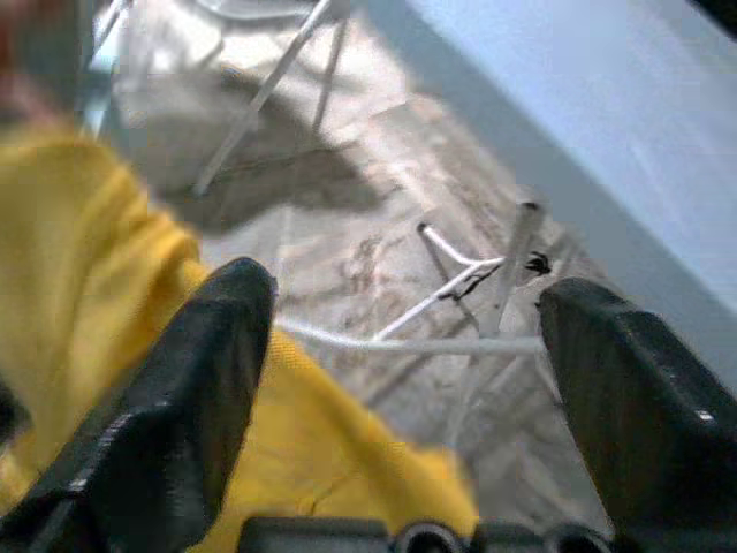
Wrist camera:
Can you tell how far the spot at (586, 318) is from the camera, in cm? It's roughly 8.3 cm from the lens.
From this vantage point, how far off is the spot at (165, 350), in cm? Estimated at 6.5 cm.
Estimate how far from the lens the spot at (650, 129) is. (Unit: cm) Close to 36.6 cm.
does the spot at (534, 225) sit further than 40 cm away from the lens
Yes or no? Yes
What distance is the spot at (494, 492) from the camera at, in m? It's about 0.949 m away.
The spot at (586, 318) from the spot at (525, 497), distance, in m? roughly 1.043 m
